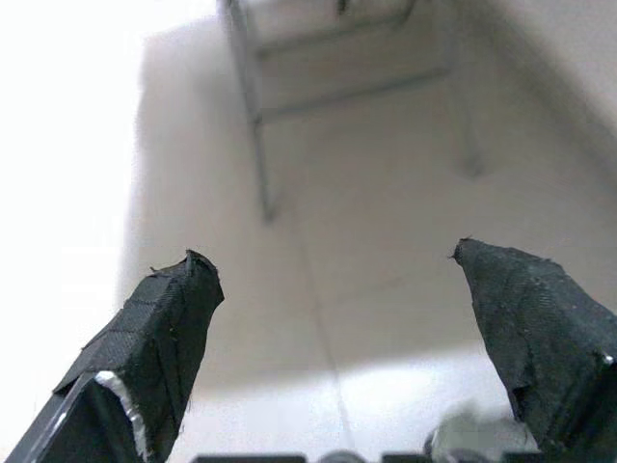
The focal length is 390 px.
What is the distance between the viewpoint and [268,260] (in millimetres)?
795

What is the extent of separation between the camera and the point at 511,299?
3.15 inches

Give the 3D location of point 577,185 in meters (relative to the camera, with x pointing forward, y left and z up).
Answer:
(0.775, -0.537, 0.091)

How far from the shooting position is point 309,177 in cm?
84.7

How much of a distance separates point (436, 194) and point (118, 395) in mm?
794

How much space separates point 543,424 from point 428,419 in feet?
2.077

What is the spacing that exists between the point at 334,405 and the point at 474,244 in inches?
24.95

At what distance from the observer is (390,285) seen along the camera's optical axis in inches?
29.39

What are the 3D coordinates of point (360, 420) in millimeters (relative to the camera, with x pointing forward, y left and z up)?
(643, -80, -315)

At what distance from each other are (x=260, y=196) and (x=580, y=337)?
80.4cm

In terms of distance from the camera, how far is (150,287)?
0.079 m

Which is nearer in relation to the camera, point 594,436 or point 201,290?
point 594,436

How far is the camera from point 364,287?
75.3 centimetres

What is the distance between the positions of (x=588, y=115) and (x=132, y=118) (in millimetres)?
1070

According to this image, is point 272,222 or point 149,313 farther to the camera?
point 272,222

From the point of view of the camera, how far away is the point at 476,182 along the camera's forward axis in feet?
2.603

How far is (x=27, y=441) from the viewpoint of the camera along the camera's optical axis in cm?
5.4

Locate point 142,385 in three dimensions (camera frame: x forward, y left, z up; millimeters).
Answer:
(64, 28, -26)

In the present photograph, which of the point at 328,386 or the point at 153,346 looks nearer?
the point at 153,346

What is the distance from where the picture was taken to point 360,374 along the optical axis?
67.8 centimetres

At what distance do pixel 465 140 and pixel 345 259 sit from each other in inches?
14.41

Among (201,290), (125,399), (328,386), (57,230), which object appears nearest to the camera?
(125,399)

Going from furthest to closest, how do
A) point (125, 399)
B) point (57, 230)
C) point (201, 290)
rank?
point (57, 230), point (201, 290), point (125, 399)
